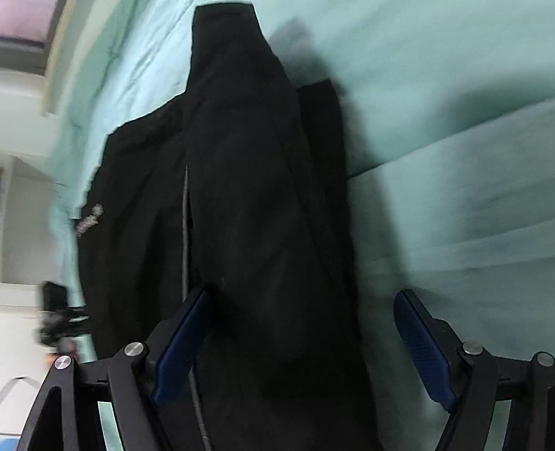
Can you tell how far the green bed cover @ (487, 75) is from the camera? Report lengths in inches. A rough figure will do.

3 in

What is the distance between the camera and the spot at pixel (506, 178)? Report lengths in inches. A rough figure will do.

3 in

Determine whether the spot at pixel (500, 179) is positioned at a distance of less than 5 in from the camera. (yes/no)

Yes

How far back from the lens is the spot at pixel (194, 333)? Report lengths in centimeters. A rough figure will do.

10 cm

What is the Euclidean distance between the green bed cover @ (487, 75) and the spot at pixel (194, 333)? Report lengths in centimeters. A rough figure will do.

15 cm

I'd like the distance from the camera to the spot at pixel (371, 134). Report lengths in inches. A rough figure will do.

4 in

